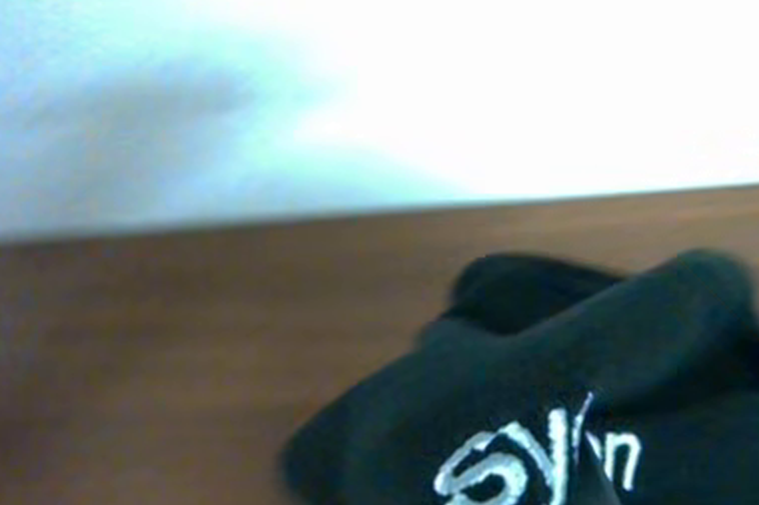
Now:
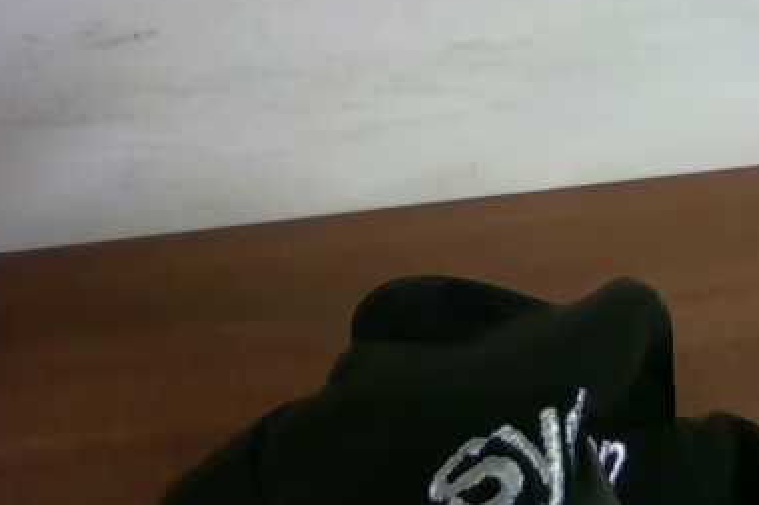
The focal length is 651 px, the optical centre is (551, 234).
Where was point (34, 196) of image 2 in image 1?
[292, 171]
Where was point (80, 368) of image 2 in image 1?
[324, 331]
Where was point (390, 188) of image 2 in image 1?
[610, 174]
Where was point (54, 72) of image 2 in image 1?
[324, 55]
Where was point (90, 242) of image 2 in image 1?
[331, 215]
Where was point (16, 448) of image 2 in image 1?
[275, 399]
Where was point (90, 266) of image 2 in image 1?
[331, 237]
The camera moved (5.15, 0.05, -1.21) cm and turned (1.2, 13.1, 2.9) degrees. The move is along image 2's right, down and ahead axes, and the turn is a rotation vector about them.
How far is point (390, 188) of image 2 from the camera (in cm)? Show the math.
In image 1: (610, 174)
Lens distortion: small
Without the rotation = (610, 174) rotated by (-1.2, -13.1, -2.9) degrees = (458, 188)
Parallax in x = 458 - 390 = 68 px
Pixels from centre = 458 - 551 = -93 px
Depth = (focal length * move right - pixels from centre * move ahead) / parallax = (651 * 5.15 - (-93) * (-1.21)) / 68 = (3352.65 - 112.53) / 68 = 3240.12 / 68 = 47.6 cm
